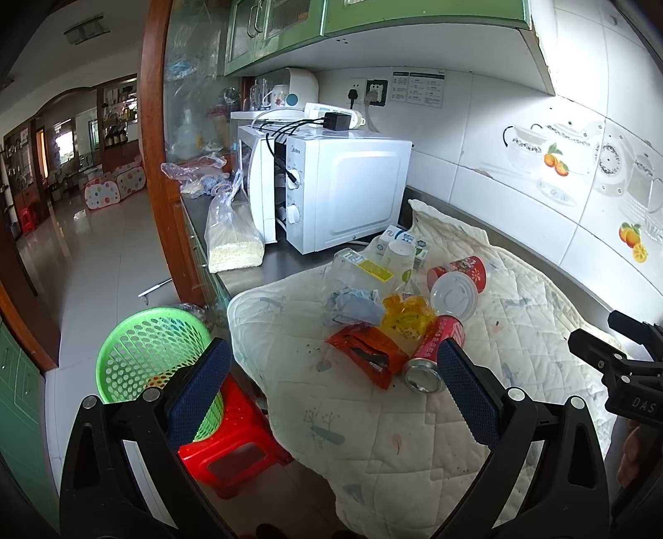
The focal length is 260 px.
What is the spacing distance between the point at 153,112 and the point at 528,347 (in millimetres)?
1384

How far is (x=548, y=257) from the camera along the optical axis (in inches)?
16.48

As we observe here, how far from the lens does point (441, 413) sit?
0.906ft

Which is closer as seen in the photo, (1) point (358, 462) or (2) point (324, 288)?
(1) point (358, 462)

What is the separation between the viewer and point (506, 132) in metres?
0.41

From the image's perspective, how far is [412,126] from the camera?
23.53 inches

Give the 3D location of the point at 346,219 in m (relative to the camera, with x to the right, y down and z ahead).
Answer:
(0.026, -0.107, 0.547)

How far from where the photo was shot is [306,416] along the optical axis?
10.75 inches

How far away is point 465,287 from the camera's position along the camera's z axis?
418 millimetres

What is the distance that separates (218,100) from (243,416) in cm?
125.9

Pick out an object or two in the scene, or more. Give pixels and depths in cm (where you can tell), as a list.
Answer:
- green mesh basket [153, 353]
- red stool [232, 452]
- white microwave [331, 191]: 48.2 cm
- can [433, 353]

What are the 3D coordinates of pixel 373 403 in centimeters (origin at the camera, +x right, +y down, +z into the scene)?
(4.9, 17.1, 28.9)

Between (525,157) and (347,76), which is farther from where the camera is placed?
(347,76)

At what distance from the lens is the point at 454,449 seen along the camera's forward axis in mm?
230

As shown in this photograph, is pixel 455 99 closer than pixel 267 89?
Yes

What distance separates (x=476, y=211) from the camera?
54.6 cm

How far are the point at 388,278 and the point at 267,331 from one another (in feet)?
0.69

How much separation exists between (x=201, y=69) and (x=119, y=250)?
1852 millimetres
